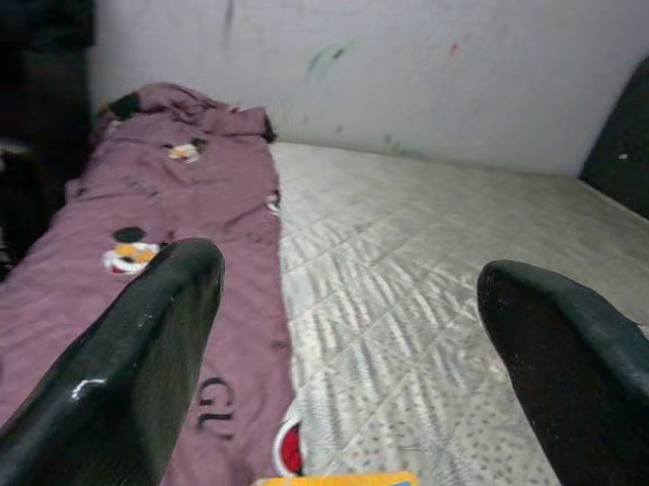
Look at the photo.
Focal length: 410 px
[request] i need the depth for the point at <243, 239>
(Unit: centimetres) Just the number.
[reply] 78.0
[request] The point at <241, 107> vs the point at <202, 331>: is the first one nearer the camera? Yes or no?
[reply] no
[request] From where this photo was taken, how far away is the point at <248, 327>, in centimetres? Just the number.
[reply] 58.6
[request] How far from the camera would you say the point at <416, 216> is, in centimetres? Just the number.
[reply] 107.9
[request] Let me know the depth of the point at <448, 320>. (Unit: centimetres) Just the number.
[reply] 72.8
